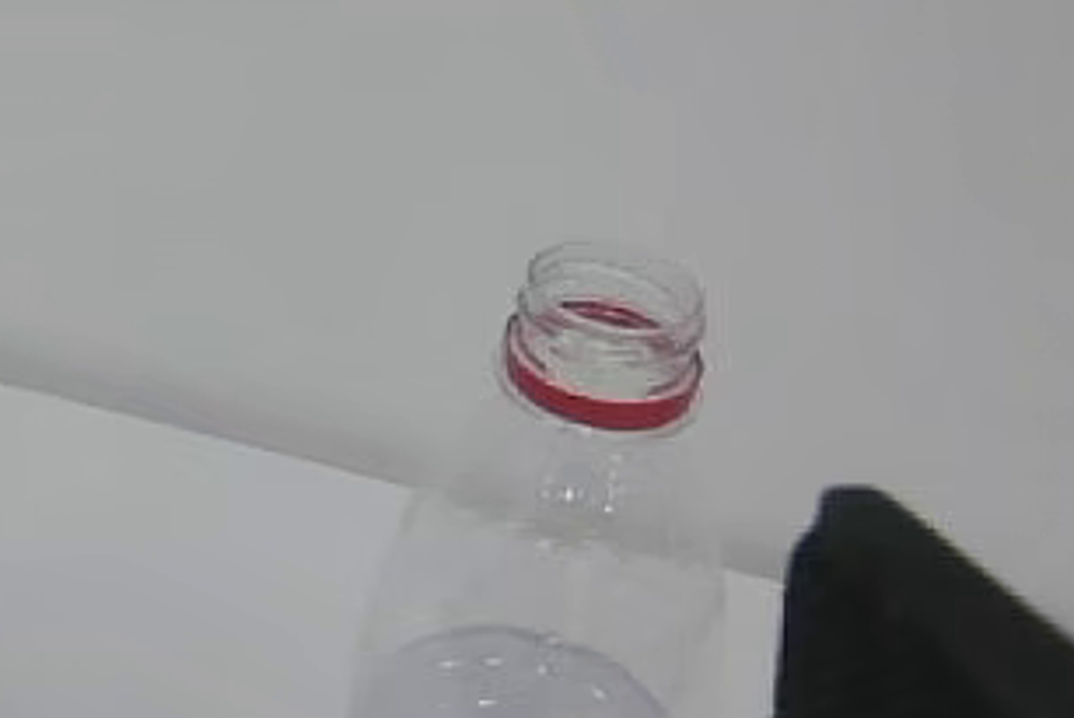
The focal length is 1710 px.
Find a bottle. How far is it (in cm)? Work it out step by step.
Pixel: (537, 663)
Opposite edges: (362, 658), (708, 709)
Size in pixels = √((708 − 362)² + (709 − 658)²) = 350 px
Physical size ≈ 5.9 cm
Distance = focal length × physical size / size in pixels = 1710 × 5.9 / 350 = 28.8 cm
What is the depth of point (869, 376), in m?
0.54
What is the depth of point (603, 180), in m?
0.54
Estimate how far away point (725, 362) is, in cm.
55.5
